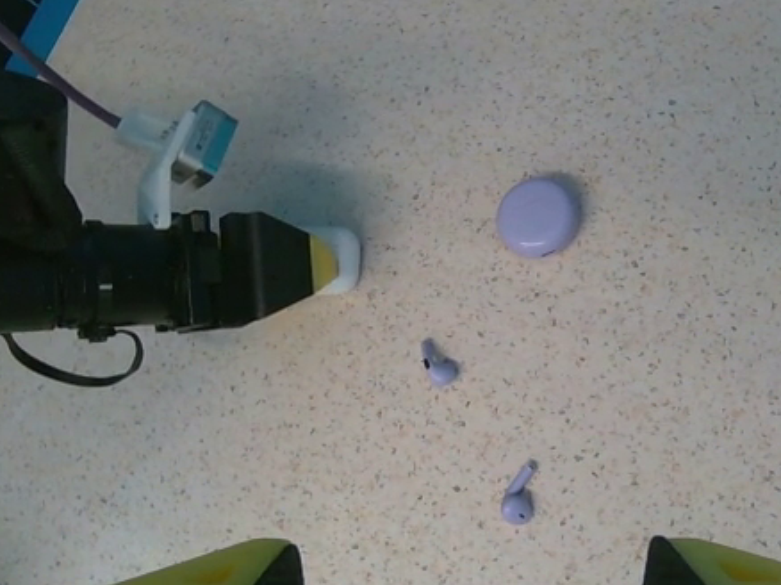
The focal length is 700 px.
- Would turning the camera right reduce the error in centring the earbud located at (517, 507)?
= yes
- Moving the purple disc the least distance sideways to touch a side border, which border, right or left, would it touch?
= right
